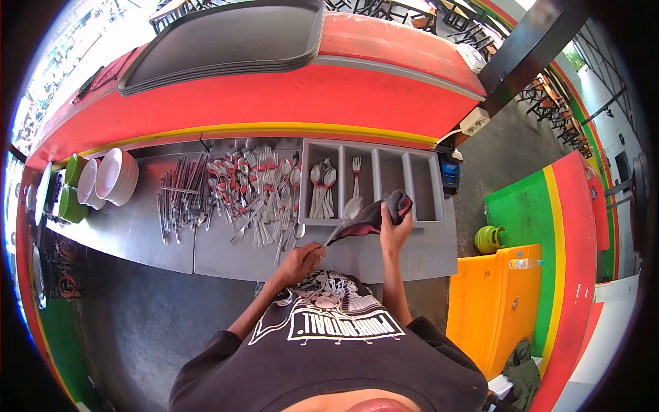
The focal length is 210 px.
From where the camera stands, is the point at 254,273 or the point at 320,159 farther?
the point at 320,159

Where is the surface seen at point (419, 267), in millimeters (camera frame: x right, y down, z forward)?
(374, 245, 767)

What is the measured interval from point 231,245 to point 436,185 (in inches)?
29.41

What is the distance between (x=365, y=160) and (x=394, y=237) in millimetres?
366

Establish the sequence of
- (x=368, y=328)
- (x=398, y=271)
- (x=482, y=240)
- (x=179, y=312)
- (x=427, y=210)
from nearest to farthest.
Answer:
(x=368, y=328)
(x=398, y=271)
(x=427, y=210)
(x=179, y=312)
(x=482, y=240)

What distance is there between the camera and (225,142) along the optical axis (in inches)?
29.43

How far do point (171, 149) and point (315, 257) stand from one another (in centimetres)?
77.4

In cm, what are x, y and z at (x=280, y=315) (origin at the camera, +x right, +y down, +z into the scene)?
(-7.9, 18.4, 31.5)

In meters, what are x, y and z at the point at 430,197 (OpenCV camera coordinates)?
(0.384, -0.035, 0.718)

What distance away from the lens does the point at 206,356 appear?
218 mm

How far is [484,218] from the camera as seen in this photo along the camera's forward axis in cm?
171.1

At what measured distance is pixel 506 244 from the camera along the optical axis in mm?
1372

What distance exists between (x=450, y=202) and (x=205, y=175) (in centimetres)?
95.9

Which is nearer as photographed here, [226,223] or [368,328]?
[368,328]

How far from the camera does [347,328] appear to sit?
0.883 feet

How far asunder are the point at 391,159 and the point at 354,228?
0.35 m

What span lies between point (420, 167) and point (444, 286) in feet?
4.31

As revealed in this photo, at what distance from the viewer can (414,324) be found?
1.304 ft

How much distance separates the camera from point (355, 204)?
1.596ft

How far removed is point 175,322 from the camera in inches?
46.14

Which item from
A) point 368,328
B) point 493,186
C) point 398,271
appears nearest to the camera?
point 368,328

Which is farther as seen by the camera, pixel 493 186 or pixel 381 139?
pixel 493 186

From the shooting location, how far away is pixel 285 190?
69.6 centimetres
